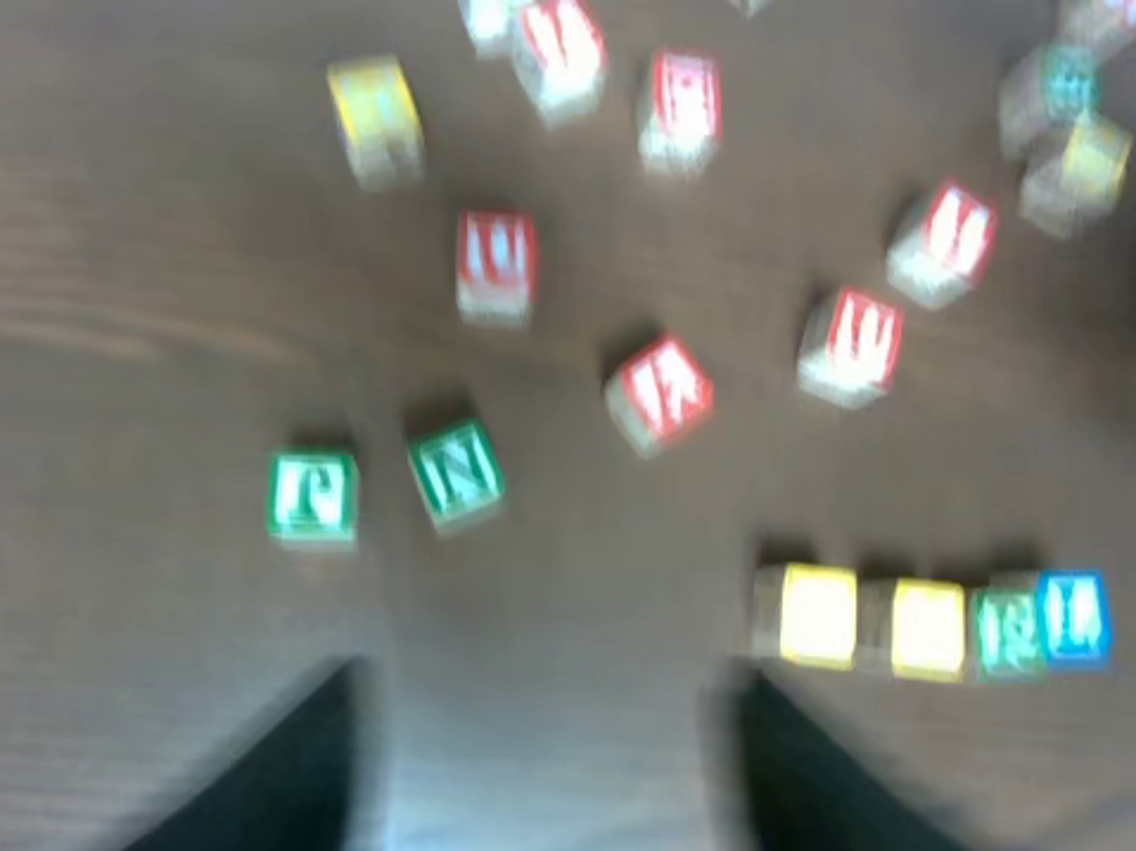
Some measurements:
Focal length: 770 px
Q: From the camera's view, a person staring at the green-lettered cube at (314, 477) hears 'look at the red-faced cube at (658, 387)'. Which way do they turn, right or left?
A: right
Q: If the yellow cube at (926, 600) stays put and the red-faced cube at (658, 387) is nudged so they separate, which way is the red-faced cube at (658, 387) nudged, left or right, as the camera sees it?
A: left
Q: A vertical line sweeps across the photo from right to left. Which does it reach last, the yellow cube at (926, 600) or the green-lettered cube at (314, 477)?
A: the green-lettered cube
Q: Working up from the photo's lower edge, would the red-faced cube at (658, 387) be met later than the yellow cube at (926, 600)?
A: yes
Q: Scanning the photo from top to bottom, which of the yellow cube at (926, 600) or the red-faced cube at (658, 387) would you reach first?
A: the red-faced cube
